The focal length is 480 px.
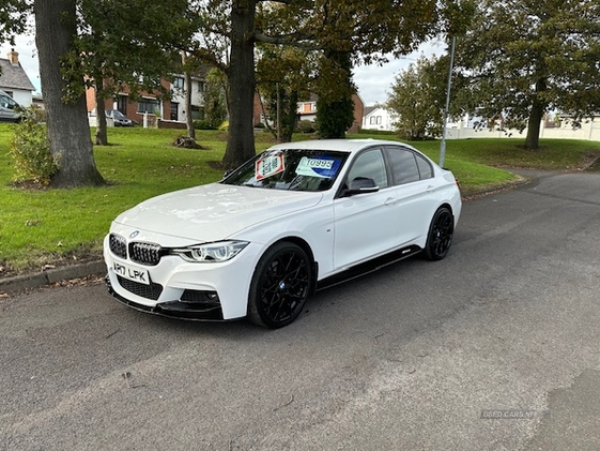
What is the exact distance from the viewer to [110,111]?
41876 mm

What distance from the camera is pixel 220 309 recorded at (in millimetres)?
3656

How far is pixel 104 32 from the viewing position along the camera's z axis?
7.67m

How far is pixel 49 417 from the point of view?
2800mm

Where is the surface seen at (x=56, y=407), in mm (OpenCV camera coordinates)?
(-1498, 1117, 2892)

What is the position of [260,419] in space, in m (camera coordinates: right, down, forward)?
(-0.24, 1.15, 2.83)

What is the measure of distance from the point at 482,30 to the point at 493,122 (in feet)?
21.2

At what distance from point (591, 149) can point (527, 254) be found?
86.5 feet

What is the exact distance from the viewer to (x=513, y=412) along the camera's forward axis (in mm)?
2957

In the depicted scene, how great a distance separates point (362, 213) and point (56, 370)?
9.92ft

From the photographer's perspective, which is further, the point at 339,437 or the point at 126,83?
the point at 126,83

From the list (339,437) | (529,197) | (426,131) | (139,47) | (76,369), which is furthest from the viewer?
(426,131)

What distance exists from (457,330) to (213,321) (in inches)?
82.8

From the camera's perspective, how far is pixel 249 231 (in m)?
3.76

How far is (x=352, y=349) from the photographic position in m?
3.74

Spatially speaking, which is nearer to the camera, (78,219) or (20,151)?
(78,219)

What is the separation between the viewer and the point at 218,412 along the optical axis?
2875 mm

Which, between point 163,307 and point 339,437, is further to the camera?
point 163,307

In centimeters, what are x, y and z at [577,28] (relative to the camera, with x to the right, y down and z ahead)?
(1254, -891, 2177)

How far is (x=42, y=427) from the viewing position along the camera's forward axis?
2.70 meters

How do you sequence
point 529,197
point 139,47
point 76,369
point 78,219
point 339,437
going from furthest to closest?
point 529,197 → point 139,47 → point 78,219 → point 76,369 → point 339,437

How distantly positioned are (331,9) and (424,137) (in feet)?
93.6

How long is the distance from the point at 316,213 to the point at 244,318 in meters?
1.13
